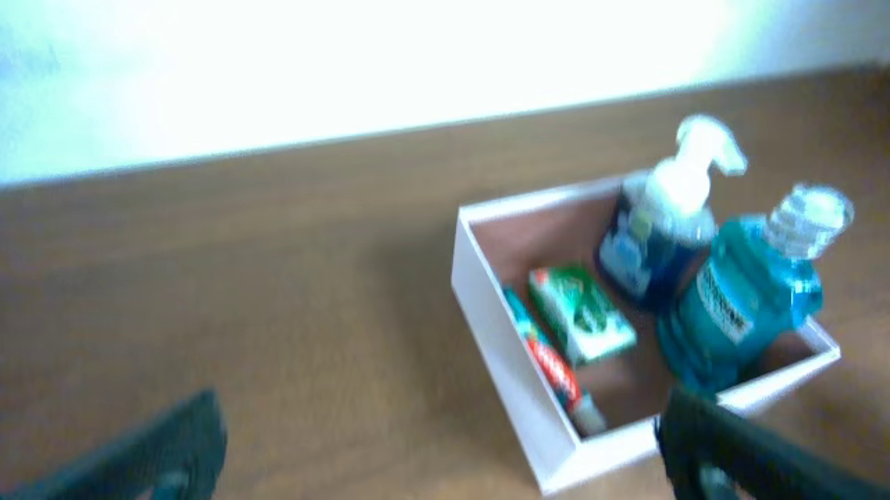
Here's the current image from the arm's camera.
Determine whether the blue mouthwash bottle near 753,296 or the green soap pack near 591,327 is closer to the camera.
The blue mouthwash bottle.

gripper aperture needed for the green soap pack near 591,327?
0.053 m.

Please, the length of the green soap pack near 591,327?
0.089 m.

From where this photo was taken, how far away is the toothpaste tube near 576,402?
0.335 m.

